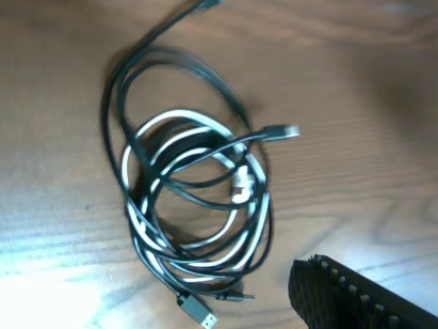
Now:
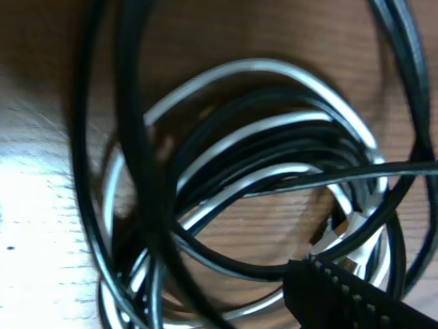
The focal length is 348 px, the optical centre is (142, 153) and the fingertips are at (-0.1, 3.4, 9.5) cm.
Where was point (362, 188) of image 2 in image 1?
[232, 154]
